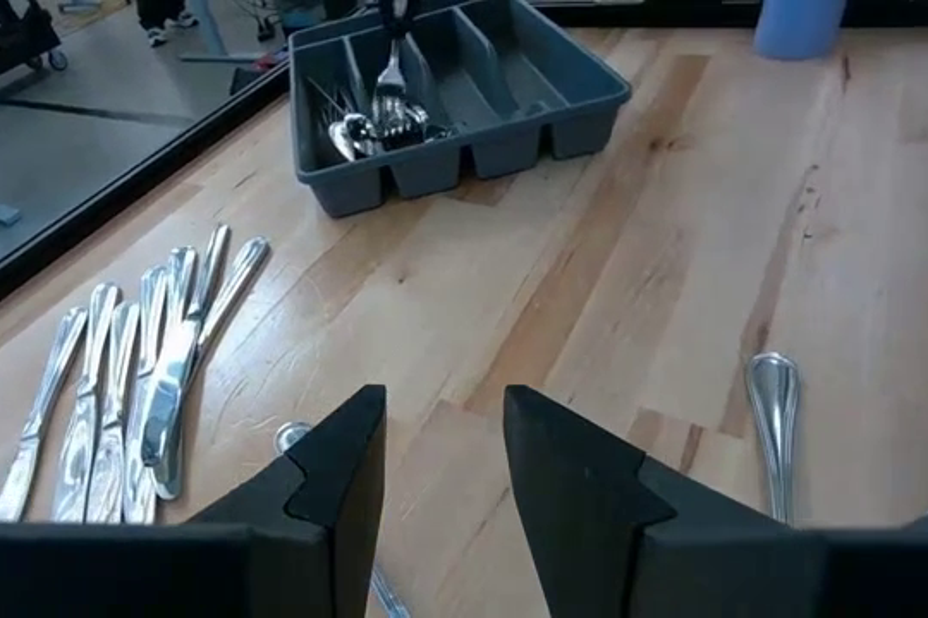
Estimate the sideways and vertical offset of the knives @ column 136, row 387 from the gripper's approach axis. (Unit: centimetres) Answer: Left: 16.3 cm, down: 9.6 cm
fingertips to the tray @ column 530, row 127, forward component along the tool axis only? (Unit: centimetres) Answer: 30.4 cm
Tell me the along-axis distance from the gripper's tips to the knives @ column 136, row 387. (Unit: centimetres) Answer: 19.5 cm
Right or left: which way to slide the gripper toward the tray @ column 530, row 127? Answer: Right
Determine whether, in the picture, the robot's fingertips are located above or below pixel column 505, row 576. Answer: Above
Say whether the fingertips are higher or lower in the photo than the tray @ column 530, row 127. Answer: Lower
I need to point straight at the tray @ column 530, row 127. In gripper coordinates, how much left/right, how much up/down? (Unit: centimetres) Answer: Right: 8.1 cm, up: 4.6 cm
